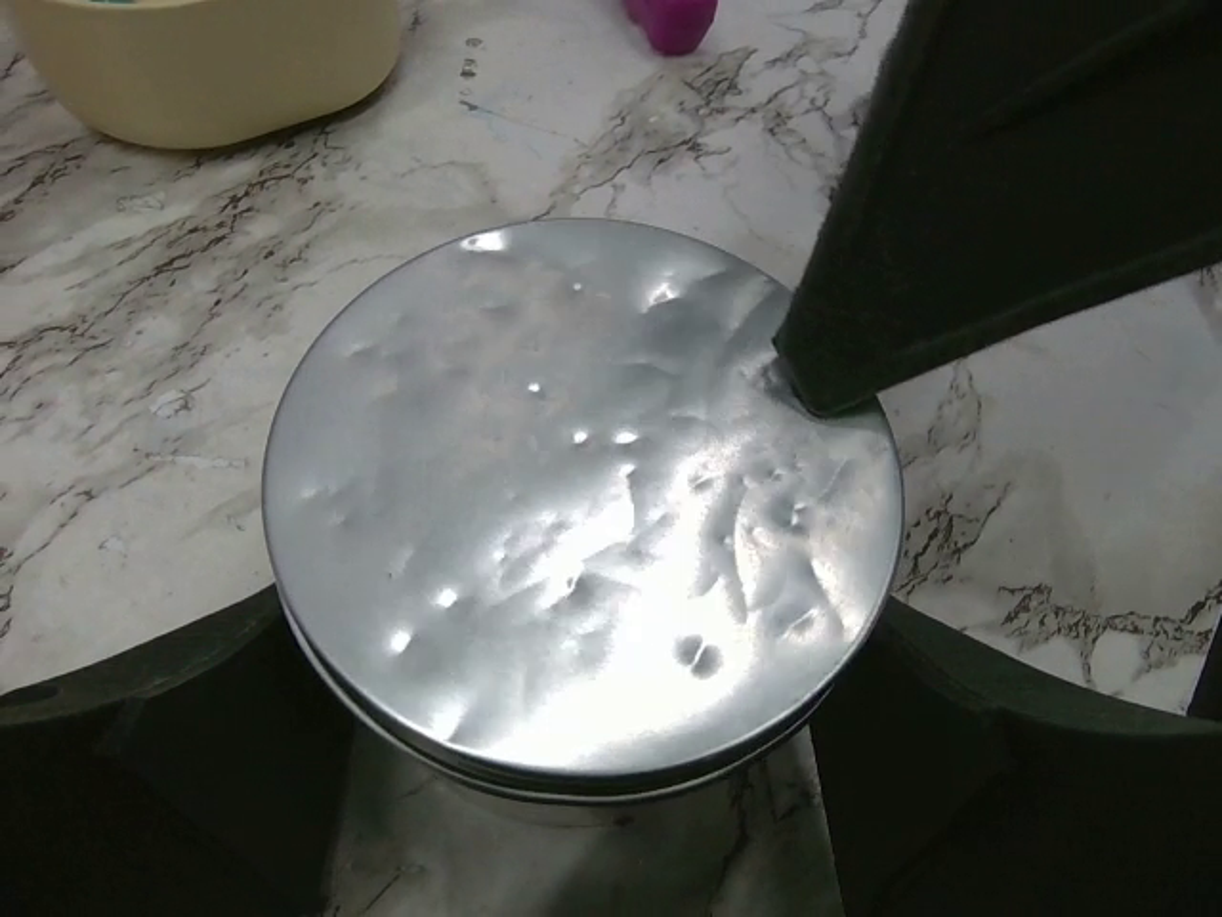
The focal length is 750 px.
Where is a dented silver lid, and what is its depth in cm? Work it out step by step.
Location: (569, 543)
Edge pixels: (350, 692), (773, 355)
Size in the image = √((773 − 350)² + (692 − 355)²) = 541 px
Actual size ≈ 7.0 cm
Depth = focal length × actual size ÷ size in the image = 750 × 7.0 ÷ 541 = 9.7 cm
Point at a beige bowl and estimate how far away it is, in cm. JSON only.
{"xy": [176, 75], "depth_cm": 18.4}
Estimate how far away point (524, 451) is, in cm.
9.6
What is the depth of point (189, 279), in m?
0.19
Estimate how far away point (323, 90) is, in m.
0.21
